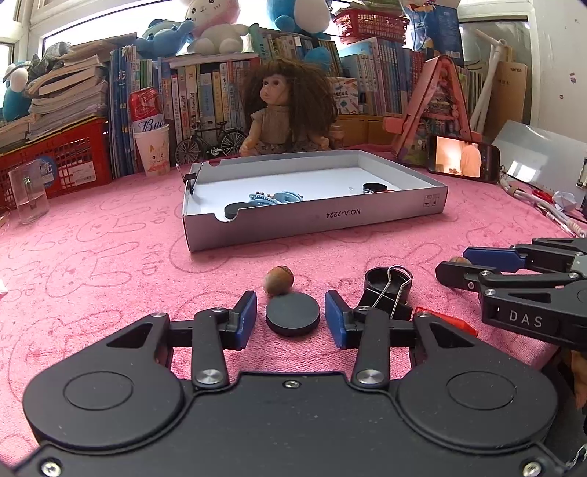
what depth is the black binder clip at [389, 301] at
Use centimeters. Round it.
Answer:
15 cm
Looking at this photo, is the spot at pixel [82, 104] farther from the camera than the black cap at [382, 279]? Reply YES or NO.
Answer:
YES
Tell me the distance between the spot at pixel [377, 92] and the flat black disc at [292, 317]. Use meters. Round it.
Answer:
0.69 m
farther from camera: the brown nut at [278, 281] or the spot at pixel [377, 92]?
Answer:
the spot at pixel [377, 92]
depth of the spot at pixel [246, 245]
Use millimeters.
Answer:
246 mm
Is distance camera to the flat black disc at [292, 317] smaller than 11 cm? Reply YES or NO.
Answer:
NO
